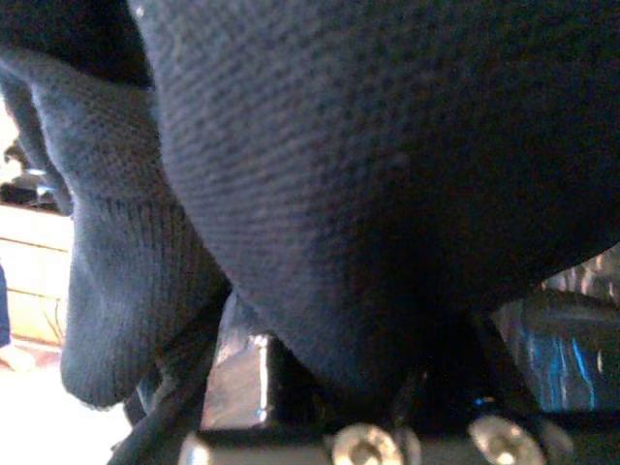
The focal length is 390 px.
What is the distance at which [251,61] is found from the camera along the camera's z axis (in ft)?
0.159

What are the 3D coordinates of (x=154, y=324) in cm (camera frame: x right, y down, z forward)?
(-2.8, 1.8, 7.2)

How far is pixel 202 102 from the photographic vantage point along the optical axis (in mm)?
53

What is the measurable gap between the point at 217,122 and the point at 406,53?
26 millimetres

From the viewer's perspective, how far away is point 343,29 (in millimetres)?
44

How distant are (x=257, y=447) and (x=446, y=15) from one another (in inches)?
2.27

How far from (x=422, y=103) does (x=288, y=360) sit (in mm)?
39

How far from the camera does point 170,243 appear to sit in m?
0.064

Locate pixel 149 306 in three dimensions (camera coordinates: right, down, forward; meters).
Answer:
(-0.029, 0.014, 0.070)

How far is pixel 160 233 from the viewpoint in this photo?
0.208 feet

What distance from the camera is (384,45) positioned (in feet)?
0.149

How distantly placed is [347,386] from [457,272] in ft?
0.075

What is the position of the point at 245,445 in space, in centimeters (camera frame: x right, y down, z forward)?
(-0.8, 2.9, 5.1)

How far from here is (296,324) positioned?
5.3 centimetres

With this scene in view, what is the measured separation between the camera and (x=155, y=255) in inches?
2.56

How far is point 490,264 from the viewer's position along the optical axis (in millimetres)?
56

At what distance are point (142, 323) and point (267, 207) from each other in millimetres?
37
